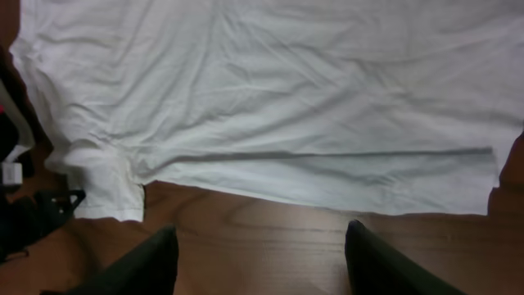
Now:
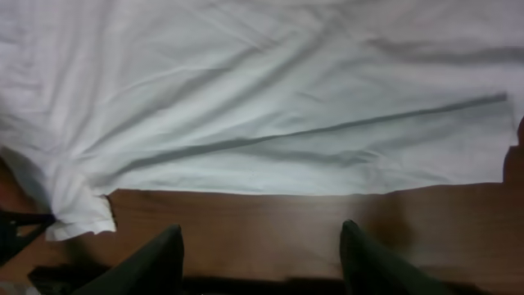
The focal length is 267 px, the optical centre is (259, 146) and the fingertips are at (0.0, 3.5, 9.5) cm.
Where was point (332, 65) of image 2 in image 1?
[368, 105]
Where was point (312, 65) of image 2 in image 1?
[353, 104]
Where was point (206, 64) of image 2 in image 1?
[269, 87]
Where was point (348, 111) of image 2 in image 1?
[374, 143]
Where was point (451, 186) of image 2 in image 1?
[446, 215]
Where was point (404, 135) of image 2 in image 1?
[417, 168]
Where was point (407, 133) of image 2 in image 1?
[419, 166]
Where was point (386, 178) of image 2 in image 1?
[398, 201]
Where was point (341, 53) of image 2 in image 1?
[377, 98]
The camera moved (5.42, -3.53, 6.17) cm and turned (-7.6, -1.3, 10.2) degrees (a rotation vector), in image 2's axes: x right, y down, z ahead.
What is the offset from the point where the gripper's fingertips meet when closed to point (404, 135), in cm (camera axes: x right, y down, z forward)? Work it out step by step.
In image 1: (417, 168)
Lens distortion: small
Without the rotation = (417, 168) rotated by (7.6, 1.3, -10.2) degrees = (424, 103)
Parallax in y = 103 - 135 = -32 px
Pixels from centre = 103 - 146 = -43 px
Depth = (focal length · move down - pixels from centre · move ahead) / parallax = (267 · (-3.53) - (-43) · 6.17) / (-32) = (-942.51 - (-265.31)) / (-32) = -677.2 / (-32) = 21.2 cm
Right of the camera = (x - centre x) · depth / focal length = (404 - 259) · 21.2 / 267 = 11.5 cm
Down from the camera = (y - centre y) · depth / focal length = (135 - 146) · 21.2 / 267 = -0.9 cm
From the fingertips = (right, down, depth) - fingertips = (11.5, -0.9, 21.2) - (0.0, 3.5, 9.5) = (11.5, -4.4, 11.7) cm
Between the fingers? no
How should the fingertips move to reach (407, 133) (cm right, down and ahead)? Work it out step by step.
In image 1: (419, 166)
Lens distortion: small
Without the rotation = (419, 166) rotated by (7.6, 1.3, -10.2) degrees = (426, 101)
Parallax in y = 101 - 133 = -32 px
Pixels from centre = 101 - 146 = -45 px
Depth = (focal length · move down - pixels from centre · move ahead) / parallax = (267 · (-3.53) - (-45) · 6.17) / (-32) = (-942.51 - (-277.65)) / (-32) = -664.86 / (-32) = 20.8 cm
Right of the camera = (x - centre x) · depth / focal length = (407 - 259) · 20.8 / 267 = 11.5 cm
Down from the camera = (y - centre y) · depth / focal length = (133 - 146) · 20.8 / 267 = -1.0 cm
From the fingertips = (right, down, depth) - fingertips = (11.5, -1.0, 20.8) - (0.0, 3.5, 9.5) = (11.5, -4.5, 11.3) cm
Between the fingers? no
